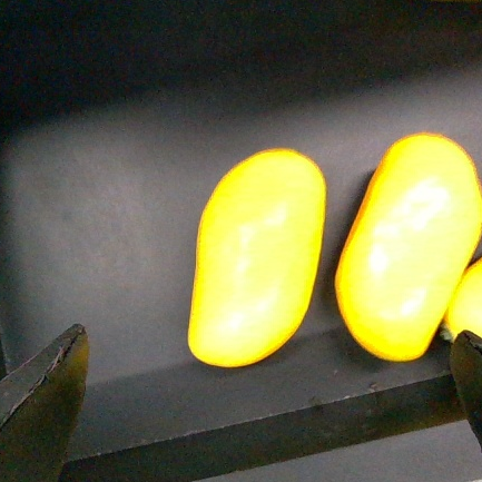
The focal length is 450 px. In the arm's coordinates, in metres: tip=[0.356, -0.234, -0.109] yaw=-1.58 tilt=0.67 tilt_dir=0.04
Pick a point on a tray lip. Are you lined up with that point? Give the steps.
Tray lip: pixel (323, 412)
Where the gripper would land if it went straight down: (259, 329)
Error right in the image ≈ 0.029 m
Error up in the image ≈ -0.038 m
Image right, in the arm's axes = (cos(yaw), sin(yaw)) = (cos(-1.58), sin(-1.58)) = (-0.009, -1.000)
Image up, in the arm's axes = (-sin(yaw), cos(yaw)) = (1.000, -0.009)
Move = error right * image right + error up * image up = 0.029 * (-0.009, -1.000) + (-0.038) * (1.000, -0.009) = (-0.038, -0.029) m
New position = tip + move = (0.356, -0.234) + (-0.038, -0.029) = (0.318, -0.263) m
Distance to move = sqrt((-0.038)^2 + (-0.029)^2) = 0.048 m
Lined up (within 0.02 m)? 0.048 >= 0.02, so no
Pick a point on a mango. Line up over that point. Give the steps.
Mango: pixel (259, 256)
Where the gripper would land if it went straight down: (259, 329)
Error right in the image ≈ 0.001 m
Error up in the image ≈ 0.029 m
Image right, in the arm's axes = (cos(yaw), sin(yaw)) = (cos(-1.58), sin(-1.58)) = (-0.009, -1.000)
Image up, in the arm's axes = (-sin(yaw), cos(yaw)) = (1.000, -0.009)
Move = error right * image right + error up * image up = 0.001 * (-0.009, -1.000) + 0.029 * (1.000, -0.009) = (0.029, -0.001) m
New position = tip + move = (0.356, -0.234) + (0.029, -0.001) = (0.385, -0.235) m
Distance to move = sqrt(0.029^2 + (-0.001)^2) = 0.029 m
Lined up already (within 0.02 m)? 0.029 >= 0.02, so no
